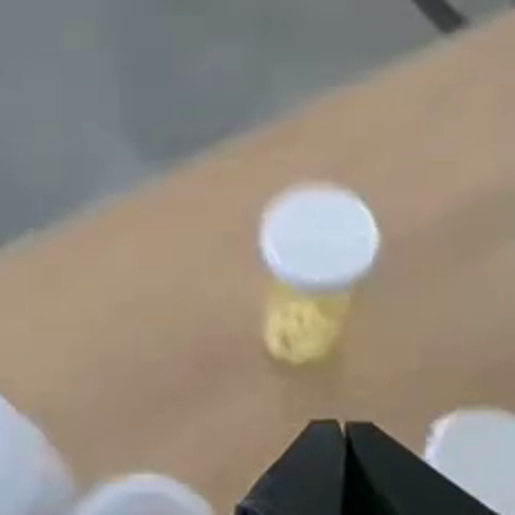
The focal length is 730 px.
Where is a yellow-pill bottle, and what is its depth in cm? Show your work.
Position in the image: (319, 239)
Endpoints: (270, 274), (366, 274)
Size in the image = 366 - 270 = 96 px
True size ≈ 2.2 cm
Distance = focal length * true size / size in the image = 730 * 2.2 / 96 = 16.7 cm
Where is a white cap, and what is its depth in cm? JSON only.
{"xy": [484, 451], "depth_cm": 14.7}
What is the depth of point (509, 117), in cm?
26.0
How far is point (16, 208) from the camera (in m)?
1.368
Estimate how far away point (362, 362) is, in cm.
21.8
